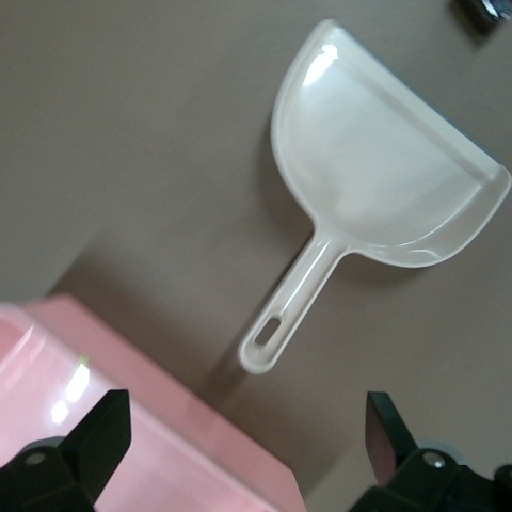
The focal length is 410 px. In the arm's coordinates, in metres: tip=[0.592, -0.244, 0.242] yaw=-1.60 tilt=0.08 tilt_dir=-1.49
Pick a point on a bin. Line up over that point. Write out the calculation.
Bin: pixel (14, 363)
Where the gripper would land: (245, 304)
Offset right in the picture ≈ -0.222 m
Offset up in the picture ≈ -0.050 m
Picture right, in the arm's axes = (cos(yaw), sin(yaw)) = (cos(-1.60), sin(-1.60)) = (-0.029, -1.000)
Picture up, in the arm's axes = (-sin(yaw), cos(yaw)) = (1.000, -0.029)
Move = offset right · picture right + offset up · picture up = -0.222 · (-0.029, -1.000) + (-0.050) · (1.000, -0.029) = (-0.044, 0.223) m
Goal = tip + move = (0.592, -0.244) + (-0.044, 0.223) = (0.548, -0.021) m
Length of the move = √((-0.044)² + 0.223²) = 0.227 m
Already lined up (within 0.02 m)? 0.227 ≥ 0.02, so no
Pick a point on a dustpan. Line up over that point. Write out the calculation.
Dustpan: pixel (384, 181)
Where the gripper would land: (245, 304)
Offset right in the picture ≈ 0.139 m
Offset up in the picture ≈ 0.118 m
Picture right, in the arm's axes = (cos(yaw), sin(yaw)) = (cos(-1.60), sin(-1.60)) = (-0.029, -1.000)
Picture up, in the arm's axes = (-sin(yaw), cos(yaw)) = (1.000, -0.029)
Move = offset right · picture right + offset up · picture up = 0.139 · (-0.029, -1.000) + 0.118 · (1.000, -0.029) = (0.114, -0.142) m
Goal = tip + move = (0.592, -0.244) + (0.114, -0.142) = (0.706, -0.386) m
Length of the move = √(0.114² + (-0.142)²) = 0.182 m
Already lined up (within 0.02 m)? 0.182 ≥ 0.02, so no
